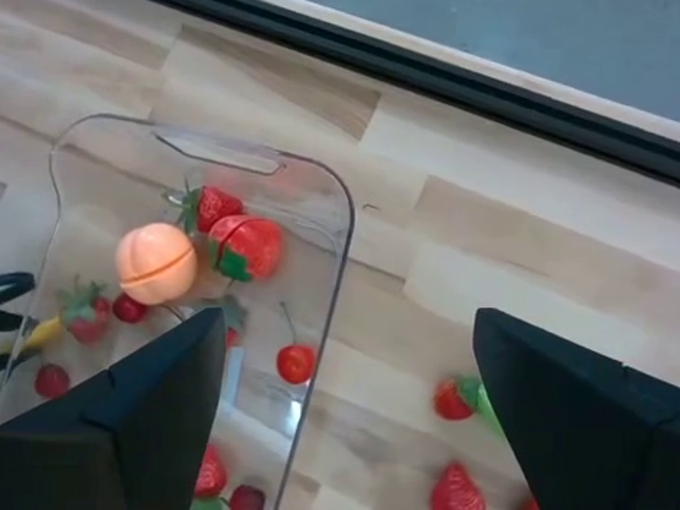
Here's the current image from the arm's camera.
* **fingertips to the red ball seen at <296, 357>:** 8.1 inches
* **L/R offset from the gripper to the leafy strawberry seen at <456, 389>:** 2.9 inches right
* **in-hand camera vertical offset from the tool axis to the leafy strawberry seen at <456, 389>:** 5.1 inches down
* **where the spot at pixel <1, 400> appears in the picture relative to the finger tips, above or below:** below
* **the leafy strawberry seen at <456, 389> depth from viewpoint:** 11.5 inches
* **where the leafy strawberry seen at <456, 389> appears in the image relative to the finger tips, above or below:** below
